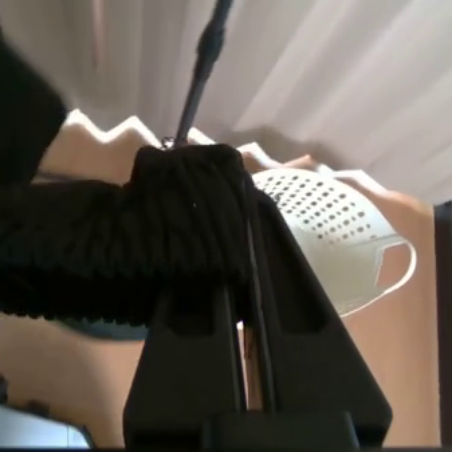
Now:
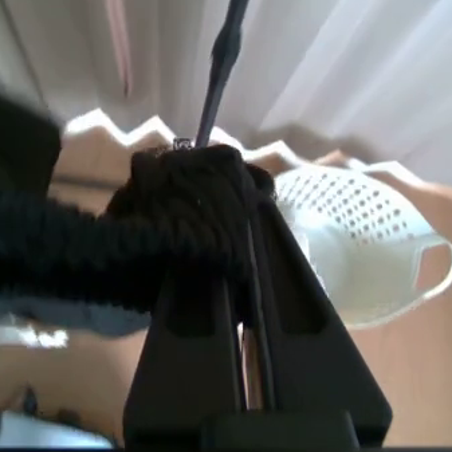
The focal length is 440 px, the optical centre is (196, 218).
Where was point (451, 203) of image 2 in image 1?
[411, 210]
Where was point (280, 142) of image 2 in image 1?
[254, 144]
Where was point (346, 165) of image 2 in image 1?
[315, 169]
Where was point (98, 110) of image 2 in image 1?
[77, 109]
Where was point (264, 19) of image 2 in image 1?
[243, 24]
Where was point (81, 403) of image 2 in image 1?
[51, 394]
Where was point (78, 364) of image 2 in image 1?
[49, 354]
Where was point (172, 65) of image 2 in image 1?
[153, 64]
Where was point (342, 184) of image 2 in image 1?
[311, 186]
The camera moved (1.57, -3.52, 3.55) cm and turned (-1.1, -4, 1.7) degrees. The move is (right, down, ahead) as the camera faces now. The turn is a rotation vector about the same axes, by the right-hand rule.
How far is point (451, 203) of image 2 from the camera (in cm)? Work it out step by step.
Same point in image 1: (411, 210)
Lens distortion: small
Corrected for the turn = (411, 210) rotated by (1.1, 4, -1.7) degrees = (450, 194)
Parallax in y = 194 - 203 = -9 px, too small to triangulate
Depth by eye ≈ 148.2 cm
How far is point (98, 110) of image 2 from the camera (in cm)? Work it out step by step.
Same point in image 1: (77, 109)
Lens distortion: small
Corrected for the turn = (77, 109) rotated by (1.1, 4, -1.7) degrees = (106, 105)
Parallax in x = 106 - 98 = 8 px, too small to triangulate
Depth by eye ≈ 130.3 cm
